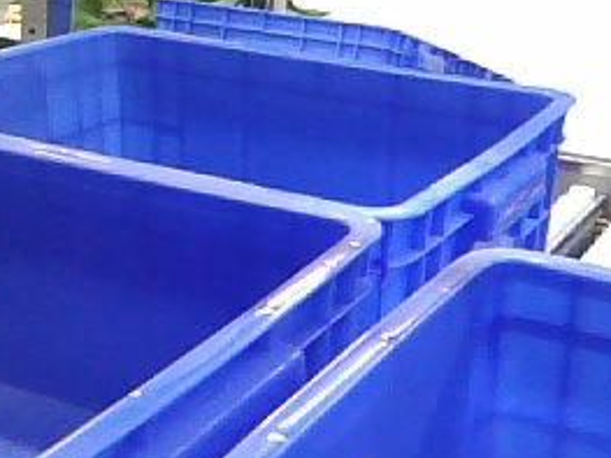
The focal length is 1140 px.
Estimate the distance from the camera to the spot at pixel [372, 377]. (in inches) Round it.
17
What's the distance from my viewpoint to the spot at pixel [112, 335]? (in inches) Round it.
26
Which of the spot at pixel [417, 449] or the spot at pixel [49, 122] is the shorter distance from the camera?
spot at pixel [417, 449]
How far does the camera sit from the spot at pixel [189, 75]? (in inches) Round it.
39
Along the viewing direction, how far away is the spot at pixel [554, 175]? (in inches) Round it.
32
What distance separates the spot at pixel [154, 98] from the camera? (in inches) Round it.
39
